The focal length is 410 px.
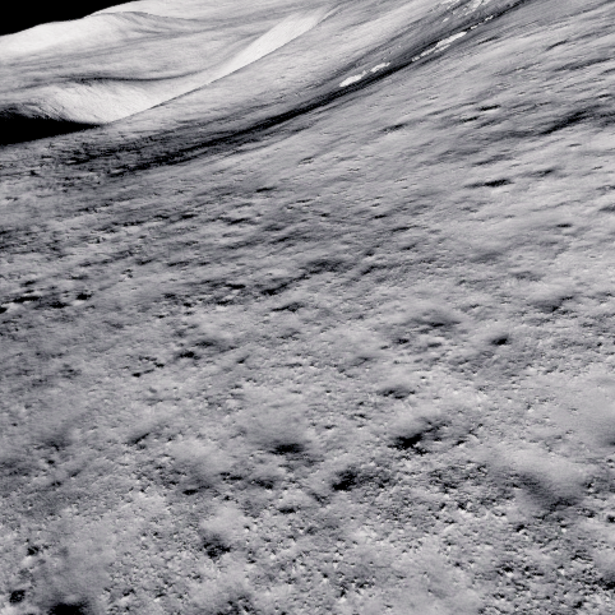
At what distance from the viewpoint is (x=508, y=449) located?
6682 mm

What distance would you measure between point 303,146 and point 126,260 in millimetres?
10843

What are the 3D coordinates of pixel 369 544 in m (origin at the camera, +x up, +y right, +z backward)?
(-3.47, 0.92, -6.31)

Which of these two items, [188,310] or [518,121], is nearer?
[188,310]

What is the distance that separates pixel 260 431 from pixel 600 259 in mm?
8137

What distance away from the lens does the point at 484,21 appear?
94.9 ft

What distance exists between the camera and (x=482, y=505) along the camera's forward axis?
6218 millimetres

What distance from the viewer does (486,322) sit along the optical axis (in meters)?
8.63

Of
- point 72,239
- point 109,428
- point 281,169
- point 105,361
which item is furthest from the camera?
point 72,239

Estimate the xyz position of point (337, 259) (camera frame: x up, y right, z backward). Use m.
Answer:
(1.48, 0.89, -12.14)

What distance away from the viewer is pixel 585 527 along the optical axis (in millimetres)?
5654

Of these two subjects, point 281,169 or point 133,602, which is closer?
point 133,602

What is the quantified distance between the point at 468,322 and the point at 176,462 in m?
6.70

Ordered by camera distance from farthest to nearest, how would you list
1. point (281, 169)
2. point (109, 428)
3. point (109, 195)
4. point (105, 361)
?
1. point (109, 195)
2. point (281, 169)
3. point (105, 361)
4. point (109, 428)

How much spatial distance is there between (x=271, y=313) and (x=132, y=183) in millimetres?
22299

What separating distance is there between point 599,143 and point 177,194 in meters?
19.2

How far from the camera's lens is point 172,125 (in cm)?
4885

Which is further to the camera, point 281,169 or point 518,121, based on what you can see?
point 281,169

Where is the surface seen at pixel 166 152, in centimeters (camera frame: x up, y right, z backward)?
(1404, -1268, -3585)

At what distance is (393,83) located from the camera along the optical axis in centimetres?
2396

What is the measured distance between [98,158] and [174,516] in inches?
1677

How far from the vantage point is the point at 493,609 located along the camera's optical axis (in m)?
5.35

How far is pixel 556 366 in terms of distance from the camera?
7.40 metres
